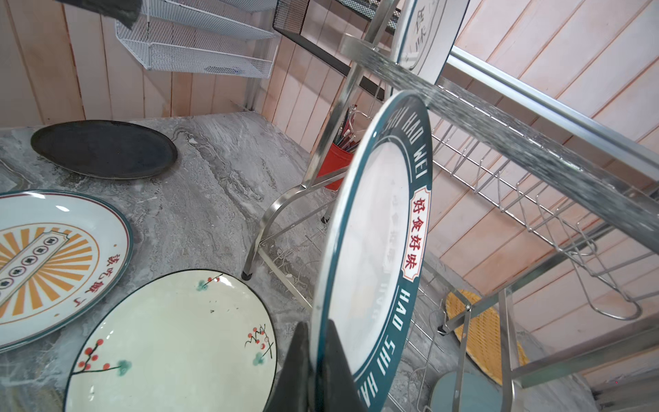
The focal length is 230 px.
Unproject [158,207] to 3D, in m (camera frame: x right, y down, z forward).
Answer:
(-0.265, 0.010, 0.394)

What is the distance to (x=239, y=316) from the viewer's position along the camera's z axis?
0.315 metres

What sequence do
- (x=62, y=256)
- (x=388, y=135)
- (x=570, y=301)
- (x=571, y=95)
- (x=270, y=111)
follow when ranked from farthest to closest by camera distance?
(x=270, y=111) > (x=570, y=301) > (x=571, y=95) > (x=62, y=256) > (x=388, y=135)

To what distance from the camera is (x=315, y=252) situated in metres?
0.464

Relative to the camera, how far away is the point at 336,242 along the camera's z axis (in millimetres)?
76

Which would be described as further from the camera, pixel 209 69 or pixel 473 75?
pixel 209 69

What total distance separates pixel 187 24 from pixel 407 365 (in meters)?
0.727

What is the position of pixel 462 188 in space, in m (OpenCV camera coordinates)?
(0.374, -0.031, 0.575)

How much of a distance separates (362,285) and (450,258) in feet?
1.944

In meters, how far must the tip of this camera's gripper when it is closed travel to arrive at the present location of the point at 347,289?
0.052

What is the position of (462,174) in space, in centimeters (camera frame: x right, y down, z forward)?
(36.8, -6.4, 56.6)

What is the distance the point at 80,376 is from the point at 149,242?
16.6 cm

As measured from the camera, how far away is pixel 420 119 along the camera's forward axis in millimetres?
150

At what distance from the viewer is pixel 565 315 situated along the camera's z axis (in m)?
0.536

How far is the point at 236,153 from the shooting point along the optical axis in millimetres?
591

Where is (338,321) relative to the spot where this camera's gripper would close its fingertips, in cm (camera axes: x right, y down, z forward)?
(1.5, 1.2, 3.5)

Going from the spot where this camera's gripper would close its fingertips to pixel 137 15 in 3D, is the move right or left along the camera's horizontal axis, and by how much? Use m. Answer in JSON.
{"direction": "left", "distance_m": 0.083}

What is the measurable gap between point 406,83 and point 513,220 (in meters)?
0.570

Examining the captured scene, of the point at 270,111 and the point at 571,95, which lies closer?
the point at 571,95

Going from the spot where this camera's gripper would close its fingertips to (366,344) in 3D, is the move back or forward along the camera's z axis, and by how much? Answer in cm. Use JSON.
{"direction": "forward", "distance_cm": 6.2}

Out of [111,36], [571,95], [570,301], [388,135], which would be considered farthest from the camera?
[570,301]

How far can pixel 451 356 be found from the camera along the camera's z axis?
16.61 inches

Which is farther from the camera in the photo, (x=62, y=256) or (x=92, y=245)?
(x=92, y=245)

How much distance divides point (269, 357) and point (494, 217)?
1.902ft

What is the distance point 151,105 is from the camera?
60.9 cm

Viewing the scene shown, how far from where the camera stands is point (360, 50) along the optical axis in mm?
173

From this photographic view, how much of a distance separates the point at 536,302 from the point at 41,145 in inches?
41.04
